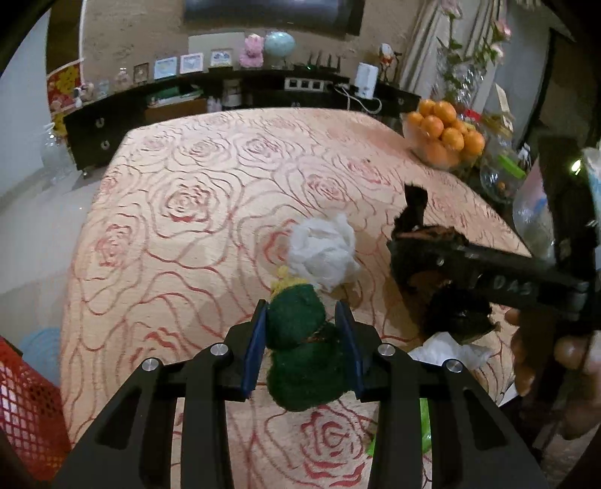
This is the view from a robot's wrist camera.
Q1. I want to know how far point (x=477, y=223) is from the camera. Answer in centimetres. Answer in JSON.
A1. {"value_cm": 30.0}

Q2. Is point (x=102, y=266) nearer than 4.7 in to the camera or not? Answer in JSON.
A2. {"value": false}

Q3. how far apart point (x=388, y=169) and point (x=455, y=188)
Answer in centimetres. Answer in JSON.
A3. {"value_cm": 15.4}

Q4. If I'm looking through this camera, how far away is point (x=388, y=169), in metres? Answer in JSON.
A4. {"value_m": 0.359}

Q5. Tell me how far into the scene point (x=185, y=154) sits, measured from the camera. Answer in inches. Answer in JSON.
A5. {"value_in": 12.3}

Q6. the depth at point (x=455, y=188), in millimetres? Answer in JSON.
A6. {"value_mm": 368}

